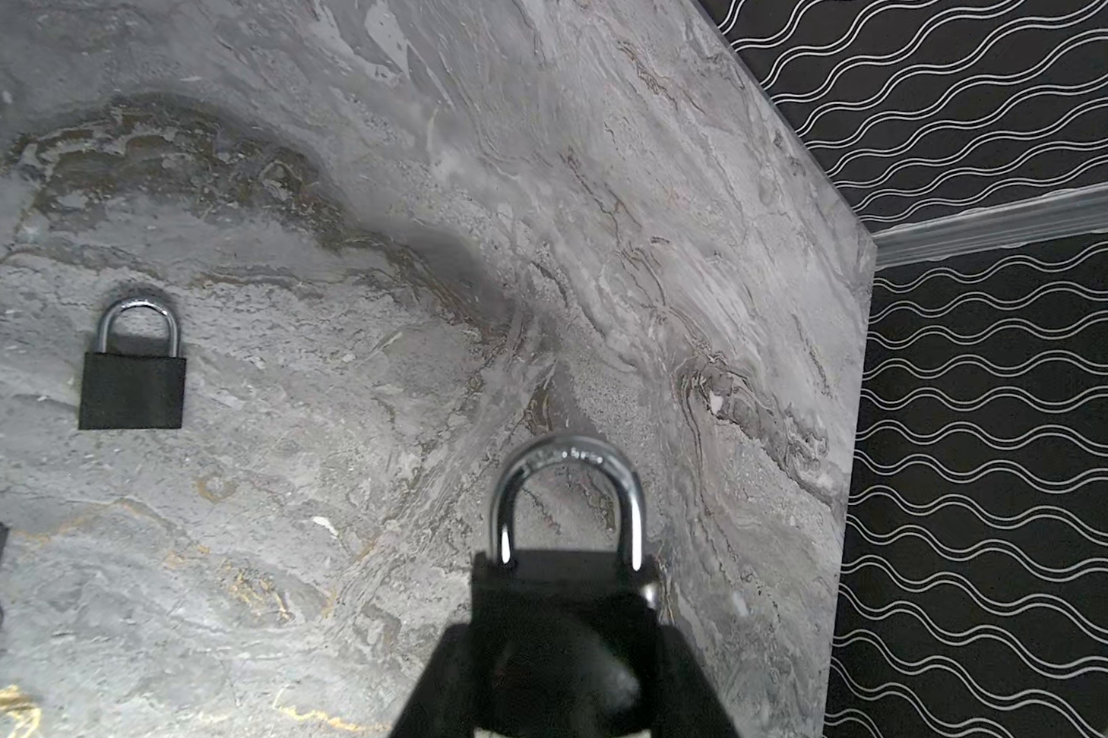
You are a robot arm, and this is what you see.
Query: To start with the leftmost of the two items in the image, which should the arm pick up, the silver shackle @ (561, 447) or the dark padlock @ (131, 384)?
A. the silver shackle
B. the dark padlock
Result: B
Query: Someone faces the lens and wants the silver shackle @ (561, 447). Starting from the dark padlock @ (131, 384), which way should they reach, their right or left?
A. right
B. left
Result: B
Query: Were both items moved onto the same ray from the camera without changing their distances, which would be the occluded one, the dark padlock @ (131, 384) or the silver shackle @ (561, 447)?
A. the silver shackle
B. the dark padlock
Result: B
